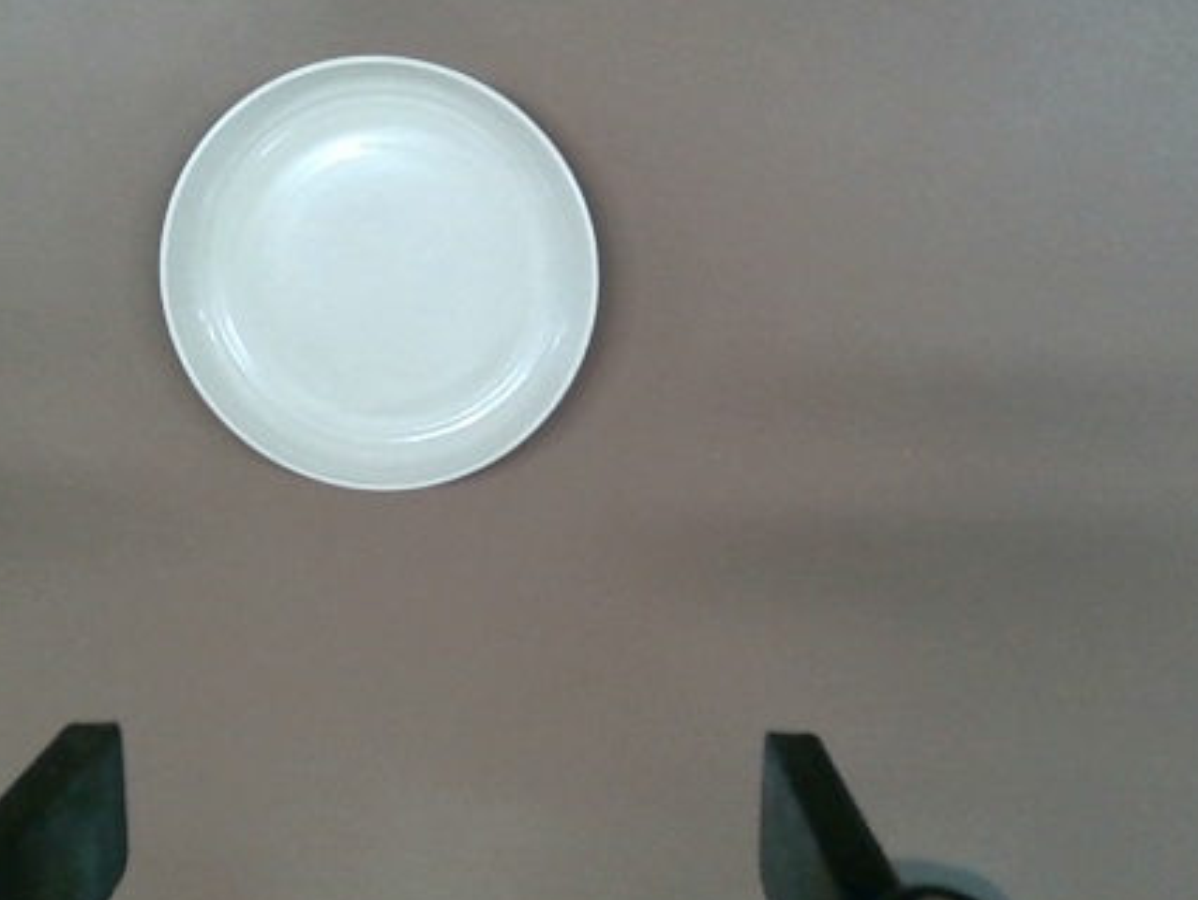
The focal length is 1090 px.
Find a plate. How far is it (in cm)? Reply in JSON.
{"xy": [383, 248], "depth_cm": 51.1}
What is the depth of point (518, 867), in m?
0.582
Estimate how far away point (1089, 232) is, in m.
0.507
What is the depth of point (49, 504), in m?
0.544
